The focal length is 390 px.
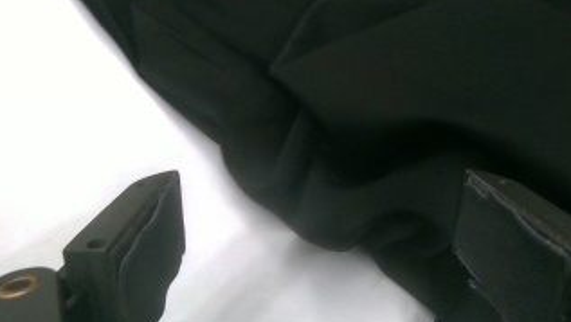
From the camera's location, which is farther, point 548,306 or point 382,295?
point 382,295

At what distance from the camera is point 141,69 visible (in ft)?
0.66

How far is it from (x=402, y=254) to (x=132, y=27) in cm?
18.2

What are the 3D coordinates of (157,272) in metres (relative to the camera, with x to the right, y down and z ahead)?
(-0.027, 0.023, 0.081)

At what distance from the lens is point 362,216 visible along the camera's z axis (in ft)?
0.45

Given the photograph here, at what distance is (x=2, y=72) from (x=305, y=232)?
0.567 feet

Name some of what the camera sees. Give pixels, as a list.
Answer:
- rumpled cloth (440, 63)

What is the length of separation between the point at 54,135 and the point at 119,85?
3.9 cm

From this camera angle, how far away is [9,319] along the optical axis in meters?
0.06

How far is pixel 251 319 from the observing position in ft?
0.47

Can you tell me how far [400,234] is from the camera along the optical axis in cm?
13.9

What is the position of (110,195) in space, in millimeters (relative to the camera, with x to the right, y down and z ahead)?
(-74, 15, 165)

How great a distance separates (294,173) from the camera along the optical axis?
15.0 cm

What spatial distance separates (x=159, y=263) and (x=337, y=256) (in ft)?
0.30

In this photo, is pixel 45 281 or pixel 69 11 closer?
pixel 45 281

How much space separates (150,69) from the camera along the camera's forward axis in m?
0.20

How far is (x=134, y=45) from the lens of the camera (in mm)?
208

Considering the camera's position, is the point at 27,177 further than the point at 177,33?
No
